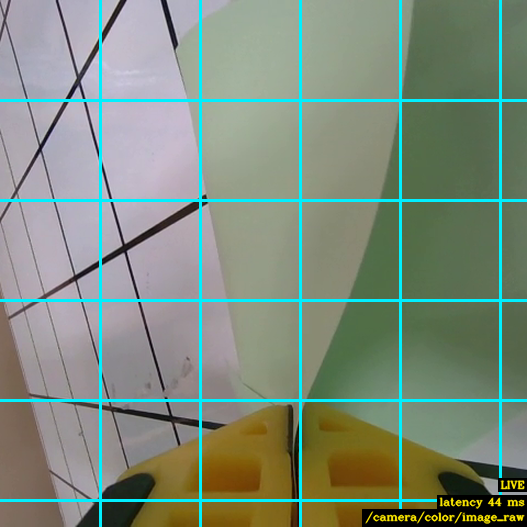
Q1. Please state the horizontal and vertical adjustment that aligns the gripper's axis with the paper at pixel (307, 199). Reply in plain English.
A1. You'd go 0.5 cm to the right and 3.1 cm up.

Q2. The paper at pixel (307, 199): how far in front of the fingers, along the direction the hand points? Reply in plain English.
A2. 6.2 cm from the fingertips.

